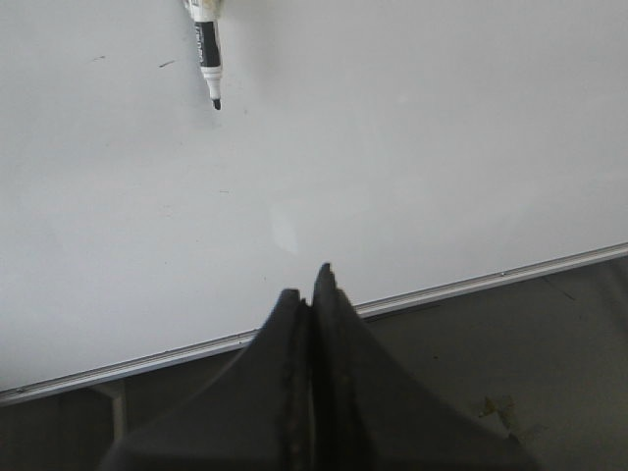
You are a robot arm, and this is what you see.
Q: The surface at x=34, y=330: how much farther than the surface at x=65, y=96?
Options: 0.045 meters | 0.083 meters
A: 0.083 meters
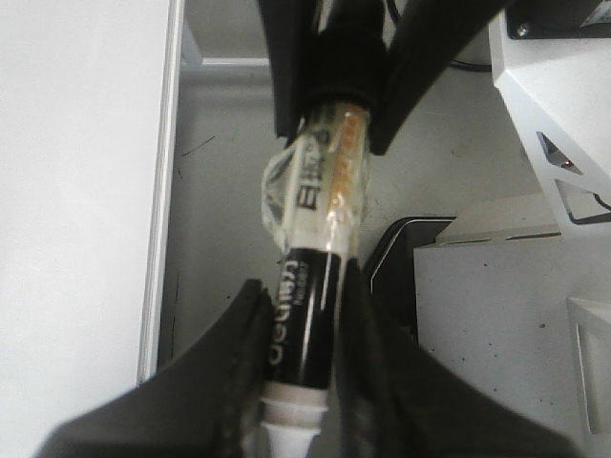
Q: The surface at x=249, y=60: how much farther than the surface at x=310, y=174?
Options: 0.969 meters | 2.067 meters | 0.454 meters | 0.213 meters
A: 0.969 meters
